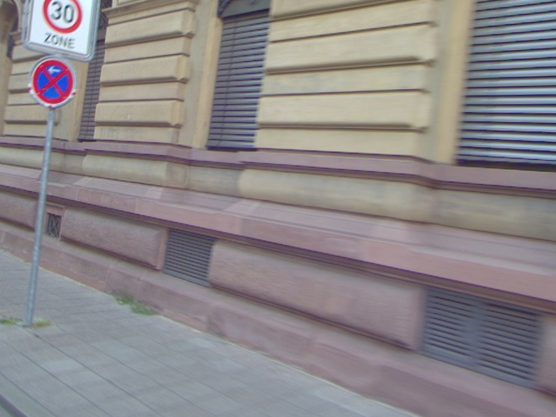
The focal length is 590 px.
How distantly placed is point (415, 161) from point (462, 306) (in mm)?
1118

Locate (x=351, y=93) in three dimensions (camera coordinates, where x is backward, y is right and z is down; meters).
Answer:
(-5.28, 0.64, -0.98)

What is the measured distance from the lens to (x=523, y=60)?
15.9 ft

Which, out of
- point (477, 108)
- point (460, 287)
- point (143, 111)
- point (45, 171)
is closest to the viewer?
point (460, 287)

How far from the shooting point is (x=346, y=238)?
16.3 feet

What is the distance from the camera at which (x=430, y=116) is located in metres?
4.91

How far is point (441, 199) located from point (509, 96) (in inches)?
37.6

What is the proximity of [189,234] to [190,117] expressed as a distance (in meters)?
1.55

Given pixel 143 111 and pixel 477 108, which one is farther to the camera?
pixel 143 111

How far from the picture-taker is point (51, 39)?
17.4 feet

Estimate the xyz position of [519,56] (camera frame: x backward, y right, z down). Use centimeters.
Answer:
(-488, 194, -118)

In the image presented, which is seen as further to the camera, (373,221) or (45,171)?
(45,171)

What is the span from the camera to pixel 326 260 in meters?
5.29

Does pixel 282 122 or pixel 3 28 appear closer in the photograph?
pixel 282 122

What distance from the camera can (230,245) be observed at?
597 cm

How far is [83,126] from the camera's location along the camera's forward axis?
9417 mm

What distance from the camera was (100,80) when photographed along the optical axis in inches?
364

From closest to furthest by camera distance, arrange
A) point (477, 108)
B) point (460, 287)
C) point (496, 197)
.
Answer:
point (460, 287) → point (496, 197) → point (477, 108)

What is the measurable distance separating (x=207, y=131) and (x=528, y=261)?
13.8ft

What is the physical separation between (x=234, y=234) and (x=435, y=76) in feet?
7.84

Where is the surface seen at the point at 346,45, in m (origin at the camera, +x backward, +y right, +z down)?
(-5.36, 0.61, -1.42)

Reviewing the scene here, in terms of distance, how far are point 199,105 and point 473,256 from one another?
4084 mm

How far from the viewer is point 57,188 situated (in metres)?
8.39
